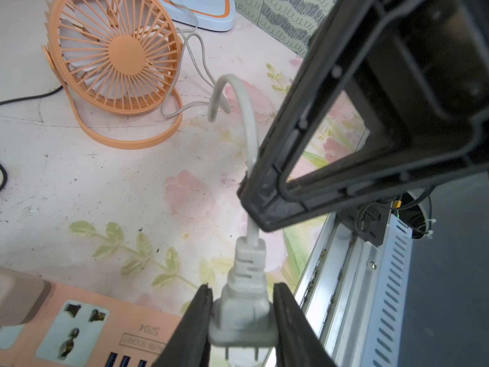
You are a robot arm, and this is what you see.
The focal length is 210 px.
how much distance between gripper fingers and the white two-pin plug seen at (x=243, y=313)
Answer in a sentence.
Measured at the fingertips, my distance to the white two-pin plug seen at (x=243, y=313) is 1.4 cm.
